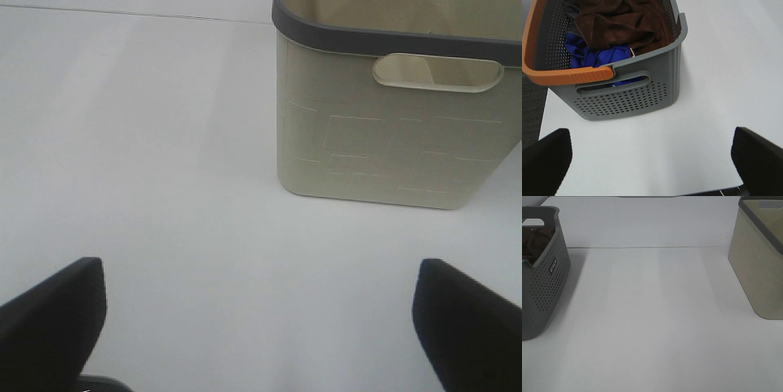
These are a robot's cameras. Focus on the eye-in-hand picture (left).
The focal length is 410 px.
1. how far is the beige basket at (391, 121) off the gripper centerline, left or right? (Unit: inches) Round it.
Right by 5 in
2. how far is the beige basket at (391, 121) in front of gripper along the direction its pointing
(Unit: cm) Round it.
23 cm
